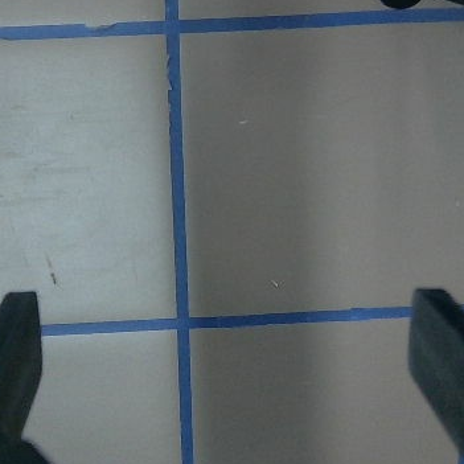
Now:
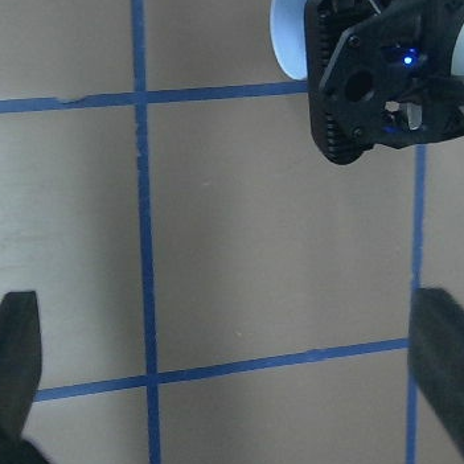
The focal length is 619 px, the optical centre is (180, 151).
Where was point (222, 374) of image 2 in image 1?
[257, 324]
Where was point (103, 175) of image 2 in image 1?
[134, 107]
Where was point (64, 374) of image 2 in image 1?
[94, 311]
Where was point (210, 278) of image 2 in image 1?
[246, 222]
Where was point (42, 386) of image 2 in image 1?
[71, 321]
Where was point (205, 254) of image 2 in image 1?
[241, 196]
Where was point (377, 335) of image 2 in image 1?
hidden
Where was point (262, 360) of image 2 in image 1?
[301, 312]
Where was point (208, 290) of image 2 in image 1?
[243, 234]
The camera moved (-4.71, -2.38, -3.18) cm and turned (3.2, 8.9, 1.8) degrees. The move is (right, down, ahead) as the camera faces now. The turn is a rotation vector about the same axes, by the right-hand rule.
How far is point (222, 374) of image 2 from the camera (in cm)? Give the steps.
In image 1: (257, 324)
Lens distortion: small
With the camera's turn undone = (257, 324) rotated by (-3.2, -8.9, -1.8) degrees = (167, 359)
Parallax in x = 167 - 222 = -55 px
Pixels from centre = 167 - 180 = -13 px
Depth = (focal length * move right - pixels from centre * move ahead) / parallax = (619 * (-4.71) - (-13) * (-3.18)) / (-55) = (-2915.49 - 41.34) / (-55) = -2956.83 / (-55) = 53.8 cm
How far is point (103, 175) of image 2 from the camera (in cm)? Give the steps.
In image 1: (134, 107)
Lens distortion: small
With the camera's turn undone = (134, 107) rotated by (-3.2, -8.9, -1.8) degrees = (35, 144)
Parallax in x = 35 - 103 = -68 px
Pixels from centre = 35 - 180 = -145 px
Depth = (focal length * move right - pixels from centre * move ahead) / parallax = (619 * (-4.71) - (-145) * (-3.18)) / (-68) = (-2915.49 - 461.1) / (-68) = -3376.59 / (-68) = 49.7 cm
